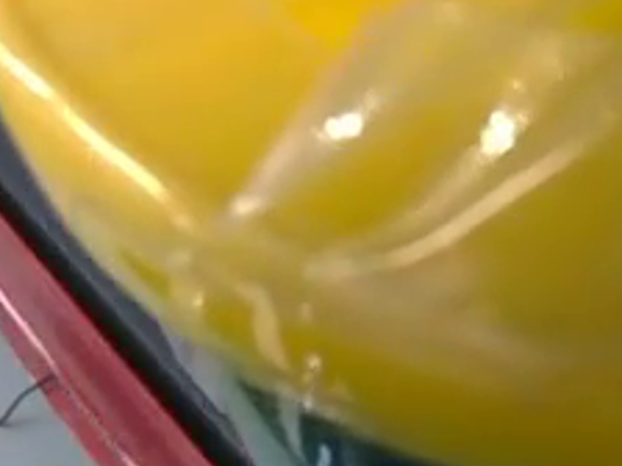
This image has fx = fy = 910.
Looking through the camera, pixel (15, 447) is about 55.0 in away.
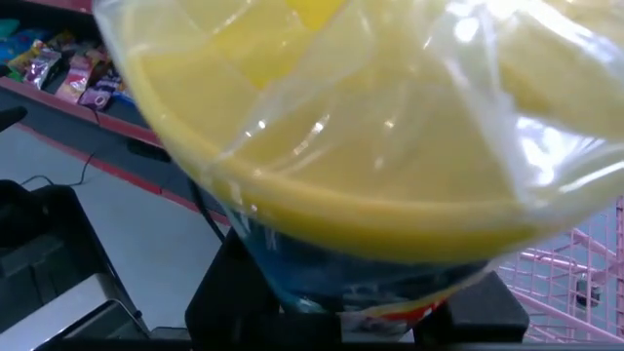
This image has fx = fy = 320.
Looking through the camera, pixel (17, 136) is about 64.0 in away.
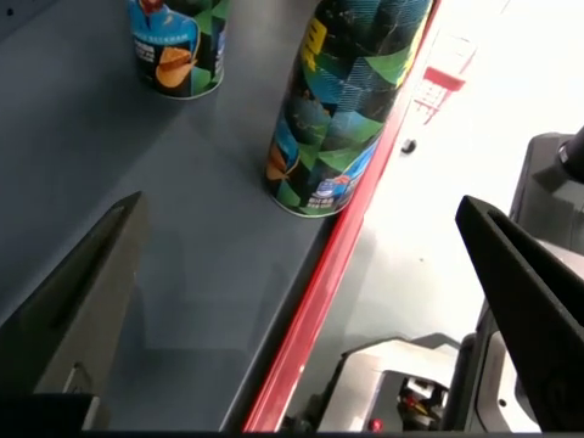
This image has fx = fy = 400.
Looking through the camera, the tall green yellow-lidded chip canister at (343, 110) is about 8.2 in away.
